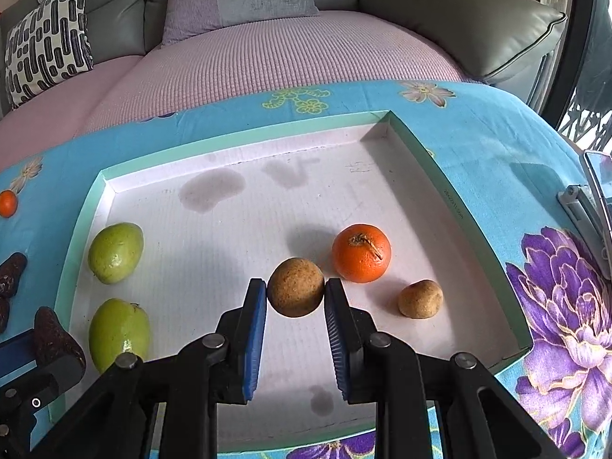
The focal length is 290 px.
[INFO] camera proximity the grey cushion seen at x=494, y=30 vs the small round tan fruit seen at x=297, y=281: The small round tan fruit.
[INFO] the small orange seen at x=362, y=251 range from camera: 151 millimeters.
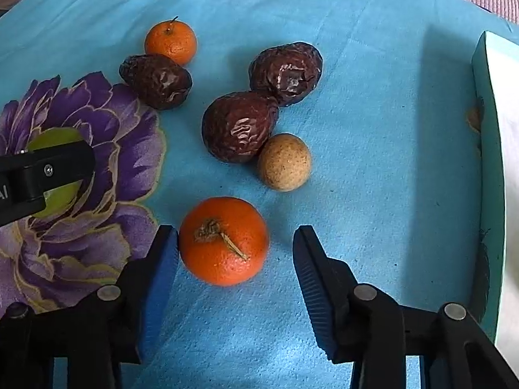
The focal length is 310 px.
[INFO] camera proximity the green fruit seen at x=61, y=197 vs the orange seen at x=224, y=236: The orange.
